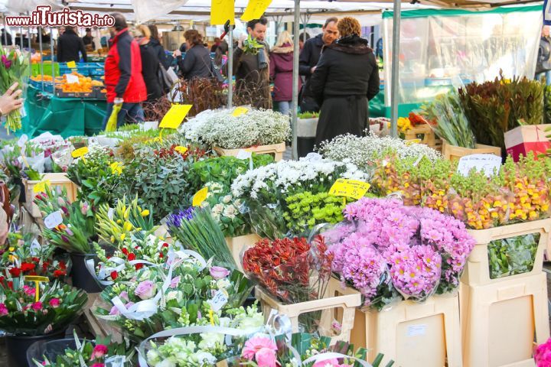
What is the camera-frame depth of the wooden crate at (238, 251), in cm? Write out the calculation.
Edges: (241, 235), (241, 270)
Real size parallel to the image plane ≈ 16.4 cm
Size in the image = 270 − 235 = 35 px
Focal length ≈ 640 px
Depth = focal length × real size ÷ size in the image = 640 × 16.4 ÷ 35 = 299.9 cm
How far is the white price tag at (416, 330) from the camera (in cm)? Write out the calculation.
Edges: (407, 331), (426, 329)
Real size parallel to the image plane ≈ 7.0 cm
Size in the image = √((426 − 407)² + (331 − 329)²) = 19 px
Depth = focal length × real size ÷ size in the image = 640 × 7.0 ÷ 19 = 235.8 cm
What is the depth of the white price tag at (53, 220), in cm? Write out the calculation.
Edges: (44, 224), (62, 212)
Real size parallel to the image plane ≈ 11.8 cm
Size in the image = √((62 − 44)² + (224 − 212)²) = 22 px
Depth = focal length × real size ÷ size in the image = 640 × 11.8 ÷ 22 = 343.3 cm
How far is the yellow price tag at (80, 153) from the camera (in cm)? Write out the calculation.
Edges: (71, 155), (88, 150)
Real size parallel to the image plane ≈ 12.6 cm
Size in the image = √((88 − 71)² + (155 − 150)²) = 18 px
Depth = focal length × real size ÷ size in the image = 640 × 12.6 ÷ 18 = 448.0 cm
